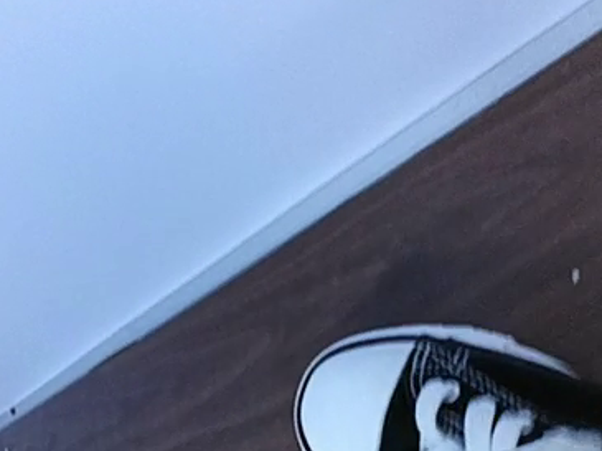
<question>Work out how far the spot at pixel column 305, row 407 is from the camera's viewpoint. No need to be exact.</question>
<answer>0.22 metres</answer>
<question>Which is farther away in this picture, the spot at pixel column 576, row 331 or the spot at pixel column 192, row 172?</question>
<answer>The spot at pixel column 192, row 172</answer>
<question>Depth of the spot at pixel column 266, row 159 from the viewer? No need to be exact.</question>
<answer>0.31 metres</answer>
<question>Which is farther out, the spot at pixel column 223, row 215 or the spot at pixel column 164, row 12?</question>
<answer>The spot at pixel column 223, row 215</answer>
